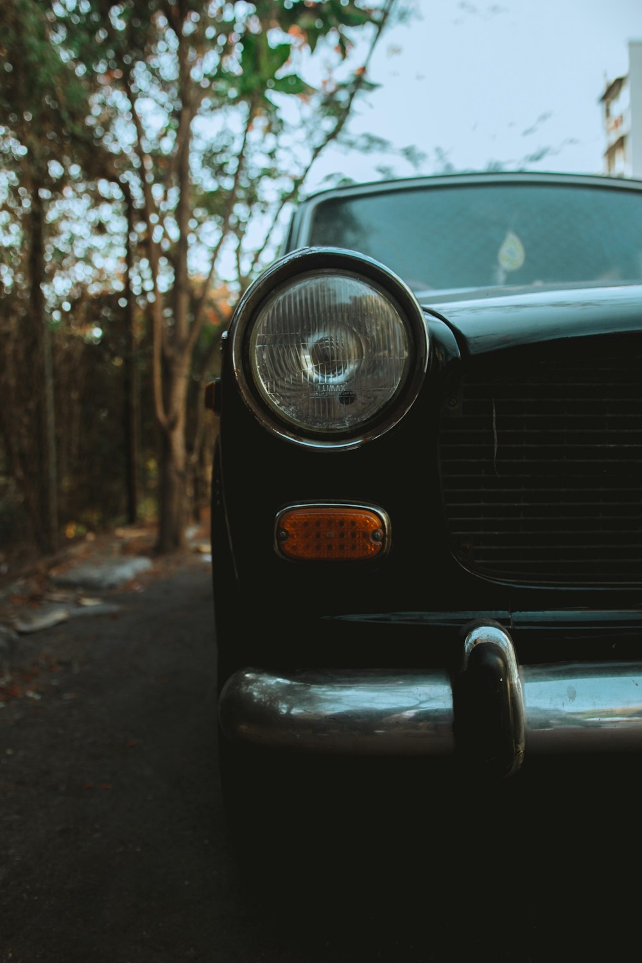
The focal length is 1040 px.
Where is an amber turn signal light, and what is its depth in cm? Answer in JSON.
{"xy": [331, 533], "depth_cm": 108.2}
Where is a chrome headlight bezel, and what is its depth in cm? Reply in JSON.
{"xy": [313, 271], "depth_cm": 107.7}
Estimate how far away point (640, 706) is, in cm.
100.1
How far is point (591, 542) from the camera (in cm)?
111.4
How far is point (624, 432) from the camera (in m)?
1.105
